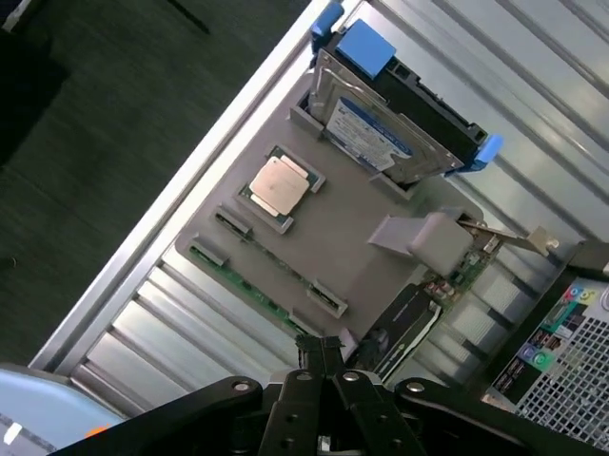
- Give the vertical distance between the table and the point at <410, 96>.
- Approx. 6.2 inches
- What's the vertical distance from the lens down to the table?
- Approx. 14.1 inches
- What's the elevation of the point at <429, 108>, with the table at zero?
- Approx. 6.2 inches
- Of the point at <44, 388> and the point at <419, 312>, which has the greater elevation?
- The point at <419, 312>
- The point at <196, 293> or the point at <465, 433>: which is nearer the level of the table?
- The point at <196, 293>
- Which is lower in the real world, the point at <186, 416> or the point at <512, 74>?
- The point at <512, 74>
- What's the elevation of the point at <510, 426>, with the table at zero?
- Approx. 10.9 inches
